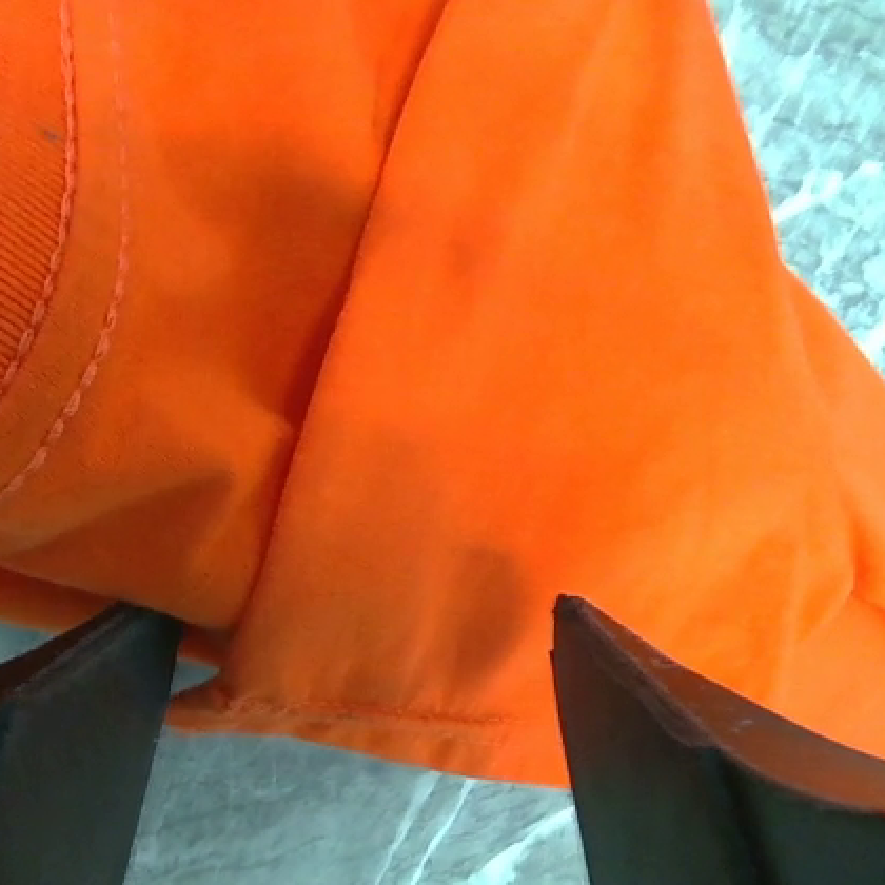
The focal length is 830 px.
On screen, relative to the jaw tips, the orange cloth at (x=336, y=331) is higher.
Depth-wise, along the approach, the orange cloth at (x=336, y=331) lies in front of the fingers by 2 cm.
